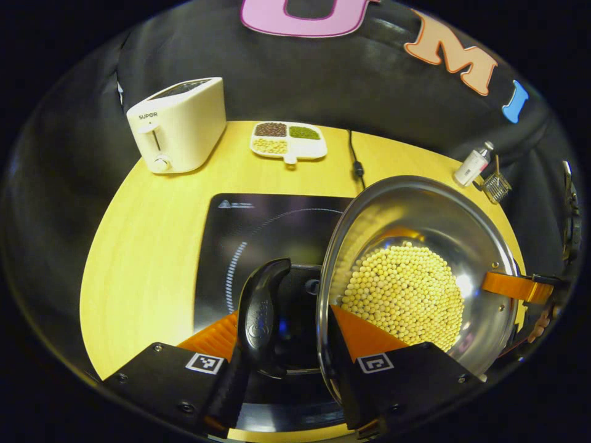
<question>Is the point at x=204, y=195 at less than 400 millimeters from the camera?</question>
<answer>yes</answer>
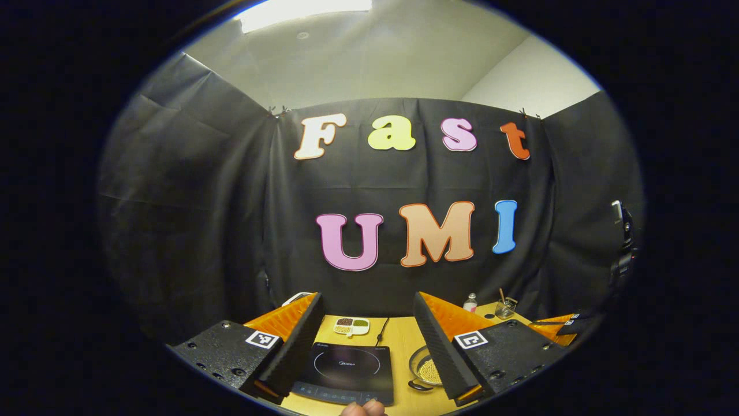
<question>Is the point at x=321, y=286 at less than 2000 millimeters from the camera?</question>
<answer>yes</answer>
